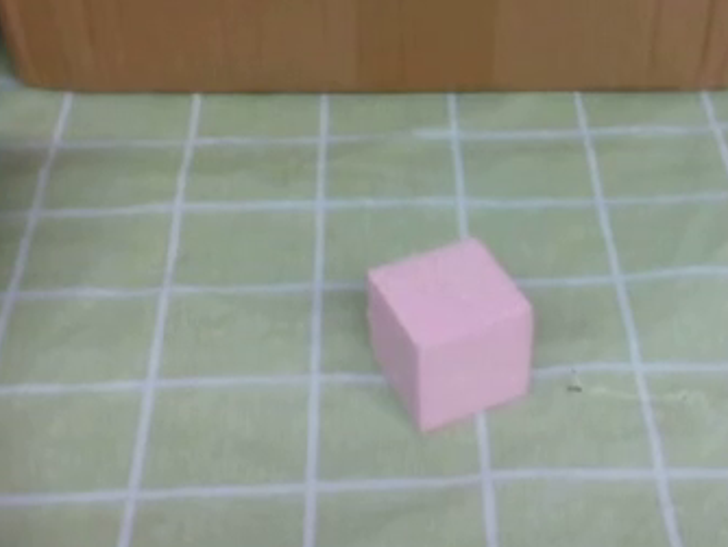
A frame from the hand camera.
the pink cube seen at (447, 330)-the spot at (624, 18) closer to camera ... The pink cube seen at (447, 330)
depth offset the spot at (188, 188) relative to the spot at (580, 412) ... 8.0 cm
camera-nearest of the spot at (297, 168) and the spot at (393, 506) ... The spot at (393, 506)
